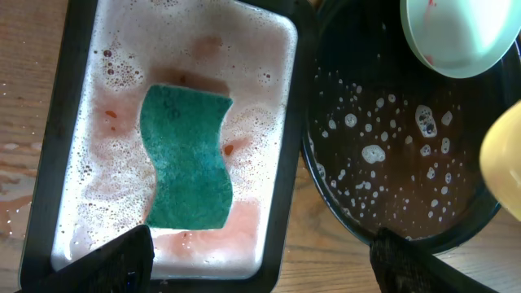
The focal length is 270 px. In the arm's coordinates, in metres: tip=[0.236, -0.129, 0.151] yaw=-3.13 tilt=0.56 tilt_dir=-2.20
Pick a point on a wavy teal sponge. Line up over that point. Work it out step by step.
Wavy teal sponge: at (187, 159)
Spot straight below the gripper: (205, 184)
Offset right in the picture ≈ -0.015 m
Offset up in the picture ≈ 0.021 m
Picture right, in the arm's axes = (cos(yaw), sin(yaw)) = (cos(-3.13), sin(-3.13)) = (-1.000, -0.012)
Picture up, in the arm's axes = (-sin(yaw), cos(yaw)) = (0.012, -1.000)
Move = offset right × picture right + offset up × picture up = -0.015 × (-1.000, -0.012) + 0.021 × (0.012, -1.000) = (0.015, -0.021) m
Goal = tip + move = (0.236, -0.129) + (0.015, -0.021) = (0.251, -0.150) m
Length of the move = √(0.015² + (-0.021)²) = 0.026 m
Lined up before the move (within 0.02 m)? 0.026 ≥ 0.02, so no
